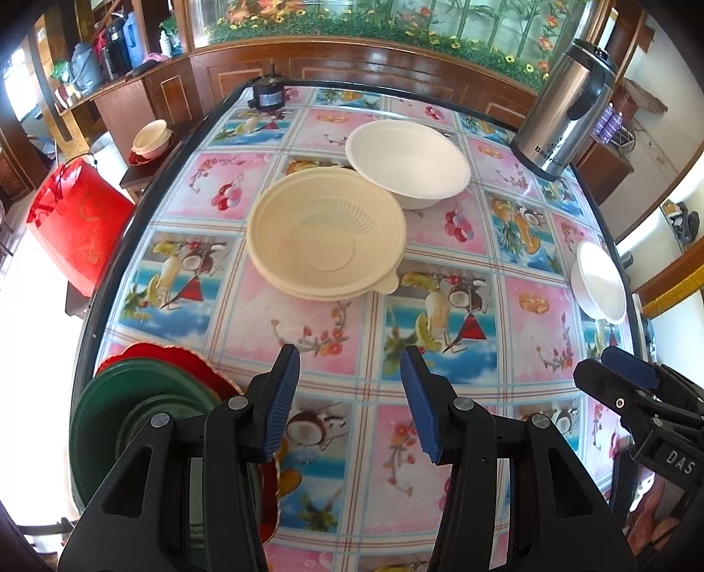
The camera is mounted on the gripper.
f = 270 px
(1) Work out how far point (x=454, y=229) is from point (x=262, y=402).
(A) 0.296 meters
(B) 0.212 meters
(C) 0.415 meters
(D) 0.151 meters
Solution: A
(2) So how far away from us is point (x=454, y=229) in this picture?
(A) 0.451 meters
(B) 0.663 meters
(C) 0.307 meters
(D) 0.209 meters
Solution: C
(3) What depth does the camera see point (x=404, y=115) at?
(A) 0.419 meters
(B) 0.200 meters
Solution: A
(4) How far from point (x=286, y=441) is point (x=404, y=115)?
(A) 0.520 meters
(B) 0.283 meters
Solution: A
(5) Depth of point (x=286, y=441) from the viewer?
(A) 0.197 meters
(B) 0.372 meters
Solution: A
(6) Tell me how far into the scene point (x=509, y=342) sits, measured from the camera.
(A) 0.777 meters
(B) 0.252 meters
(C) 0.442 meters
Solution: B
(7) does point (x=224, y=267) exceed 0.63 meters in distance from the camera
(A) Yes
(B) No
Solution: B
